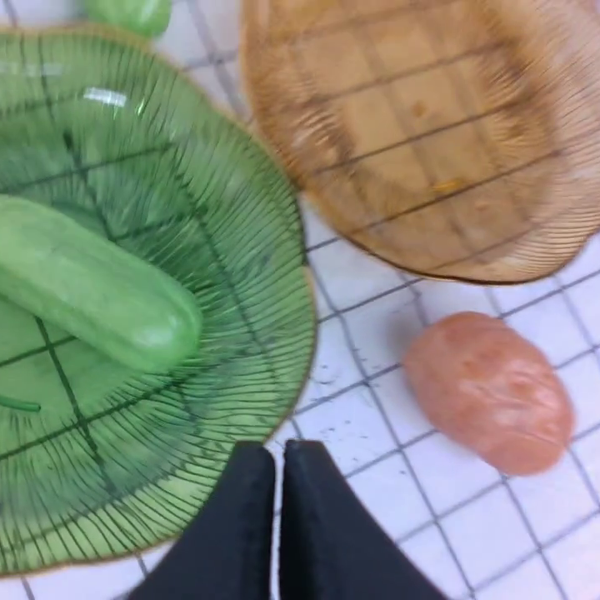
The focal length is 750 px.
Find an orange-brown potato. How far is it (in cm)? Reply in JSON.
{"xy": [490, 392], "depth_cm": 35.6}
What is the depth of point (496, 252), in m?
0.44
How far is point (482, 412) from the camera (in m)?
0.36
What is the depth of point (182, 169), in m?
0.39
